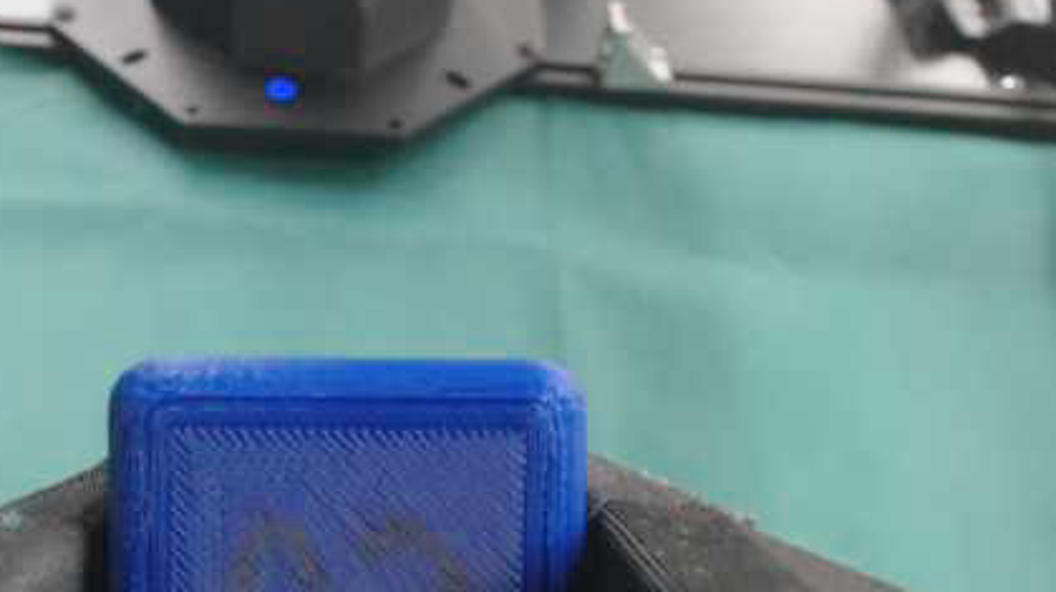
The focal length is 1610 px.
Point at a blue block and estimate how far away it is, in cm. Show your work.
Pixel: (349, 537)
Edge pixels: (114, 586), (568, 586)
Span in pixels = 568 − 114 = 454 px
Physical span ≈ 3.7 cm
Distance from the camera = focal length × physical span ÷ span in pixels = 1610 × 3.7 ÷ 454 = 13.1 cm
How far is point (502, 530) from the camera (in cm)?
13.0
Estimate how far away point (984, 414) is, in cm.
56.0
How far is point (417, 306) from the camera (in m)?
0.57
